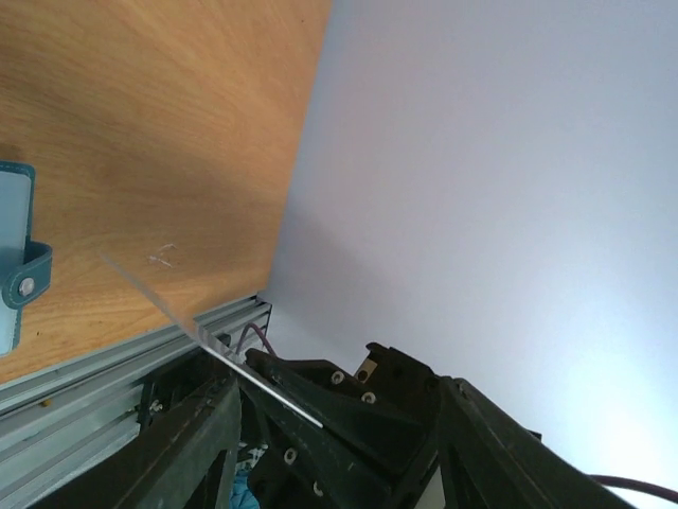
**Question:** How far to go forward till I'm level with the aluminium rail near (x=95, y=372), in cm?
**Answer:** 19.8 centimetres along the approach axis.

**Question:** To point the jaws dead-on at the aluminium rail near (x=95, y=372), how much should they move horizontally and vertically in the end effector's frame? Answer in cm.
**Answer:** The gripper should go 21.0 centimetres left and 17.5 centimetres down.

